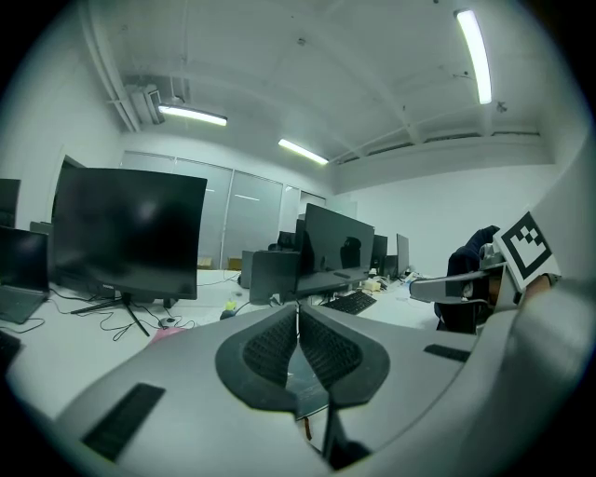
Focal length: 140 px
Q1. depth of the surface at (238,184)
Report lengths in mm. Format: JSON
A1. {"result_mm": 2966}

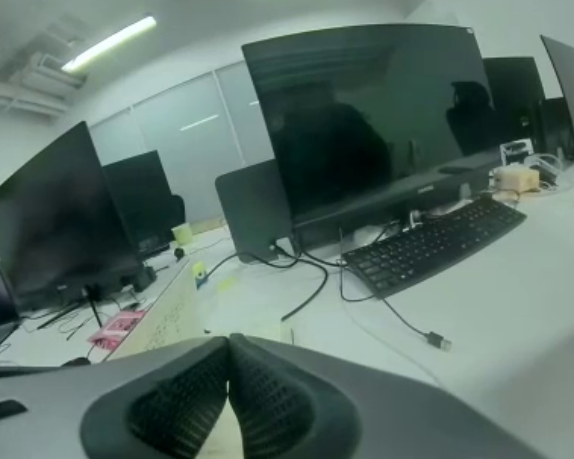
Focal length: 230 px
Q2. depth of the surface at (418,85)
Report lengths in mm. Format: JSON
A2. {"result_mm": 448}

